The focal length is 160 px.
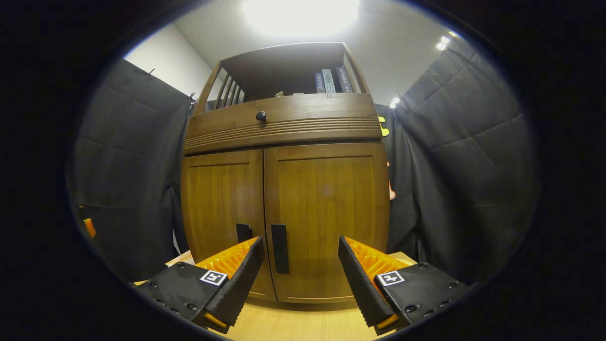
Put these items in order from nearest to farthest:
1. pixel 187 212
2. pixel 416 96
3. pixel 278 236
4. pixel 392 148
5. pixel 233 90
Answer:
pixel 278 236, pixel 187 212, pixel 233 90, pixel 416 96, pixel 392 148

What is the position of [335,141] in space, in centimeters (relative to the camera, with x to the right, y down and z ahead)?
(7.4, -7.5, 33.7)

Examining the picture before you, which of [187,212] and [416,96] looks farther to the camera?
[416,96]

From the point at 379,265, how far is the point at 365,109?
0.379 metres

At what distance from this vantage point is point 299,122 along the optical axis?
0.349 metres

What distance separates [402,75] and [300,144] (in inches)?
63.00

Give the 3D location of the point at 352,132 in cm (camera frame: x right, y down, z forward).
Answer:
(11.4, -9.9, 33.1)

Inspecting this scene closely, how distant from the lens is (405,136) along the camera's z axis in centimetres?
105.5

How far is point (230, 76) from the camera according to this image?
0.638 meters

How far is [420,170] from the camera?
866 millimetres

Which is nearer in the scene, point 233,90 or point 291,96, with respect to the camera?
point 291,96

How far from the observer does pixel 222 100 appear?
0.625 m

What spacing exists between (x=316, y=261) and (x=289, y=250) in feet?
0.235

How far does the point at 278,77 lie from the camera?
2.270ft

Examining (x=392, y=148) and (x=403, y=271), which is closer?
(x=403, y=271)

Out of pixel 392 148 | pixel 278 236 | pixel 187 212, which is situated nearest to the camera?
pixel 278 236

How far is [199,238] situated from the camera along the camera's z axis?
33.2 centimetres

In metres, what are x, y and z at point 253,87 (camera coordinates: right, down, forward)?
(-0.297, -0.570, 0.773)

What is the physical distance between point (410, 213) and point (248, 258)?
3.910ft

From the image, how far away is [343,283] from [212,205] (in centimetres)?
41.3

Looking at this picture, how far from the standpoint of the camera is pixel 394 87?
3.966ft

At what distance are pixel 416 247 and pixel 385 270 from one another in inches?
45.71

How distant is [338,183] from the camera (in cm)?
31.8
